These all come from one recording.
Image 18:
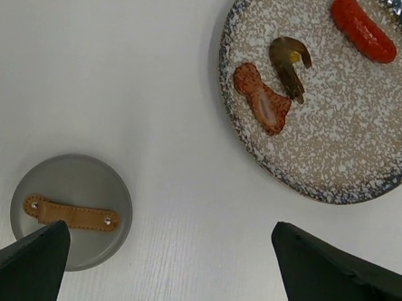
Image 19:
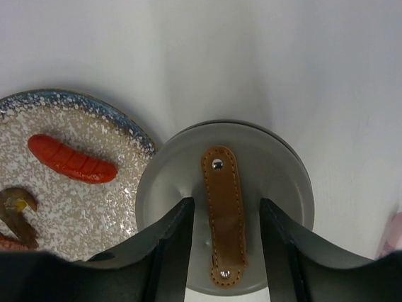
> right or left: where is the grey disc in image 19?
Right
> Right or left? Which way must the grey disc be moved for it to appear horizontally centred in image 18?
Right
